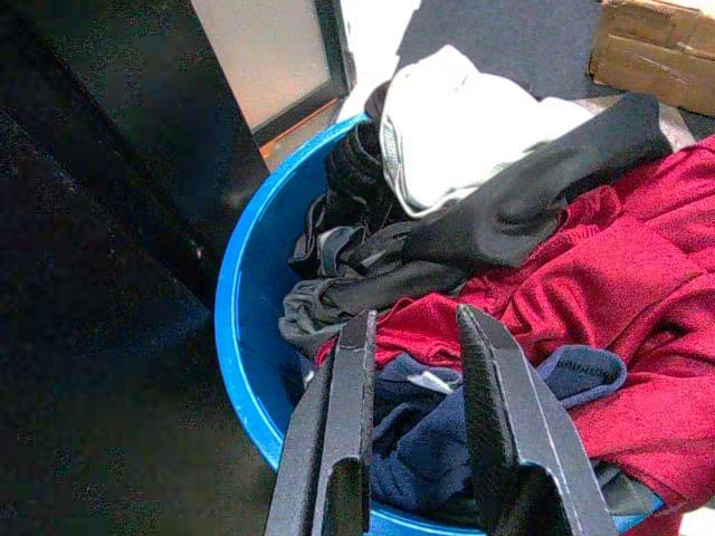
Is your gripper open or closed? My gripper is open, with a gap between its two fingers.
Which is further into the scene, the point at [678, 302] or the blue basin seen at [240, 324]? blue basin seen at [240, 324]
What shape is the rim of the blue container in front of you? Round, like a circle.
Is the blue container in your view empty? No, it is full of clothes.
